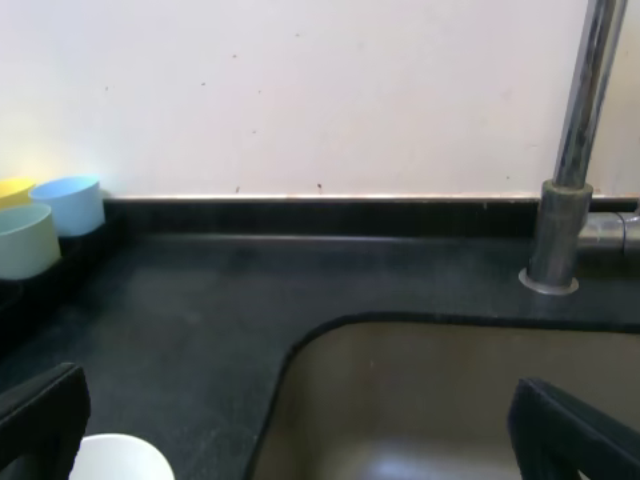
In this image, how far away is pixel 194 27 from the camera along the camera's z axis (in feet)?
1.526

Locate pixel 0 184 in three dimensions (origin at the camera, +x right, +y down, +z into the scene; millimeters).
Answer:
(-400, -70, 529)

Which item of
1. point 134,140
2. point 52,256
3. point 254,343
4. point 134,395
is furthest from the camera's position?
point 134,140

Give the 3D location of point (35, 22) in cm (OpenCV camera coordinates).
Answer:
(-32.6, -25.0, 48.6)

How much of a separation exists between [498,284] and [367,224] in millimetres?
158

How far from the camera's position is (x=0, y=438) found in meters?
0.066

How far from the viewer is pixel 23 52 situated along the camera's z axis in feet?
1.650

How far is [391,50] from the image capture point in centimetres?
44.8

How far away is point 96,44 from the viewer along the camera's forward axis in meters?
0.487

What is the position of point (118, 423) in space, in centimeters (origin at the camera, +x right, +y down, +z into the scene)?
(-13.5, 12.2, 28.3)

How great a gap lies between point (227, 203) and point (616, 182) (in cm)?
42.7

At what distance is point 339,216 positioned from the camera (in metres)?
0.505

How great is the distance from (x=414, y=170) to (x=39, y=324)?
16.11 inches

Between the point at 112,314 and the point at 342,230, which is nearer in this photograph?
the point at 112,314

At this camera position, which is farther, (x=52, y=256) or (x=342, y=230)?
(x=342, y=230)

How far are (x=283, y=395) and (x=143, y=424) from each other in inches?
3.74

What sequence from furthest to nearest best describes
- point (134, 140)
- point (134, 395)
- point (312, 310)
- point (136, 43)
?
point (134, 140)
point (136, 43)
point (312, 310)
point (134, 395)

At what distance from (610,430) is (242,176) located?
0.490 m

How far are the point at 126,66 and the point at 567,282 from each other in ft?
1.672

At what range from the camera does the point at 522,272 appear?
1.374 ft

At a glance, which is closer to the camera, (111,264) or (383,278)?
(383,278)

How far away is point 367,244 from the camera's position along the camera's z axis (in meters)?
0.490

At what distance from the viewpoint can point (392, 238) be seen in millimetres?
501
